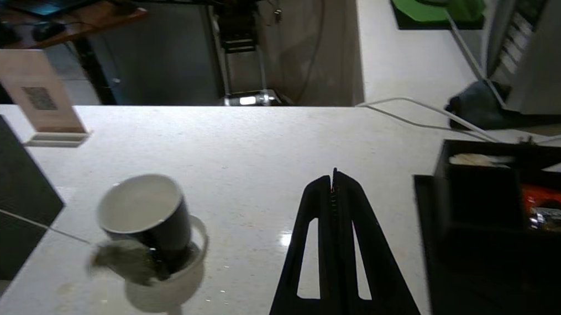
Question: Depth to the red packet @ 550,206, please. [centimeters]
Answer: The depth is 39.6 centimeters.

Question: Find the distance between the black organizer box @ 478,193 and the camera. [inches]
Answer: The depth is 16.2 inches.

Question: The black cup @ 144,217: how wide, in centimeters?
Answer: Around 10.0 centimeters across.

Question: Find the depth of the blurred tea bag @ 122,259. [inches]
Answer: 15.0 inches, roughly.

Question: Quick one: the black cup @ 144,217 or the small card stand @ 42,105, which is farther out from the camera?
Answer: the small card stand

